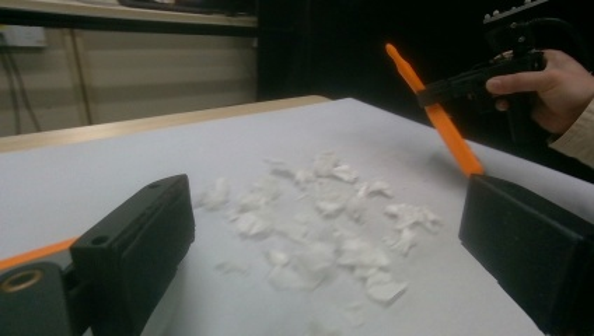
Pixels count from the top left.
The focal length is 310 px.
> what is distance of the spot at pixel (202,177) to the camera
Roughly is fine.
~0.34 metres
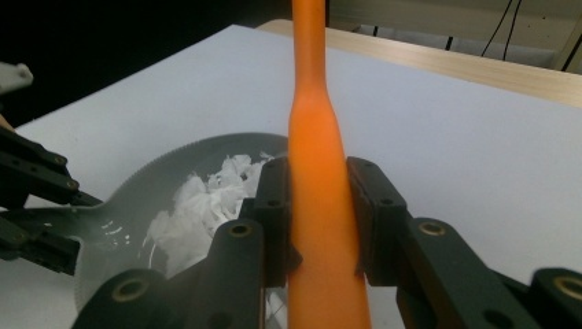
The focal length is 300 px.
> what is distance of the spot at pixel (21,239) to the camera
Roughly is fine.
~0.17 metres
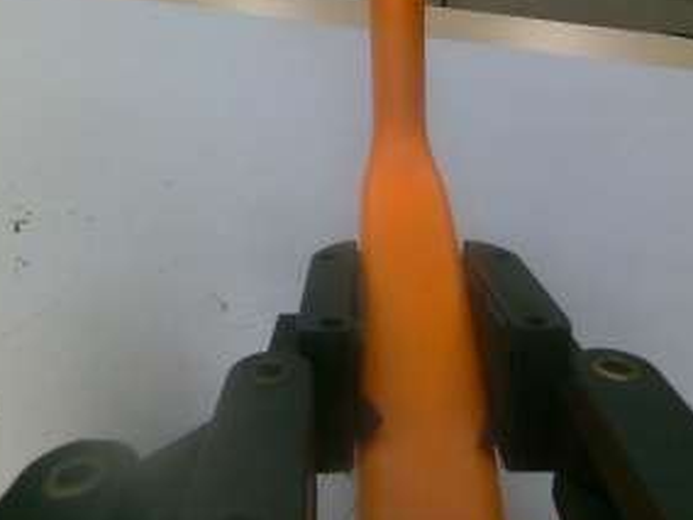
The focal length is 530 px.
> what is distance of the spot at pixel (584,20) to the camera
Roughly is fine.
~1.32 metres
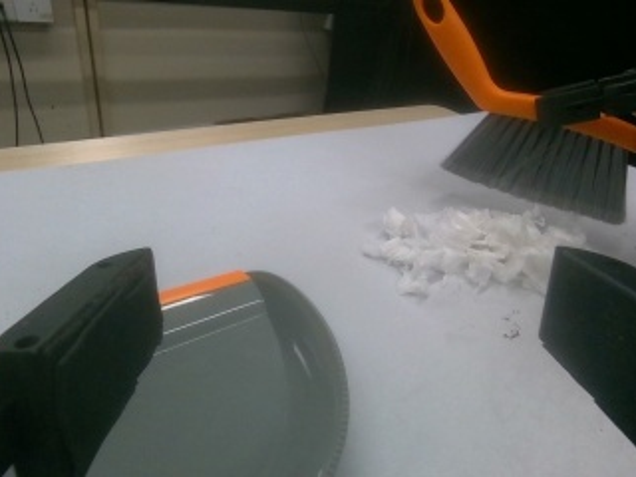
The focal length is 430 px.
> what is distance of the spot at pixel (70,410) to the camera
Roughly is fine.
~0.06 metres
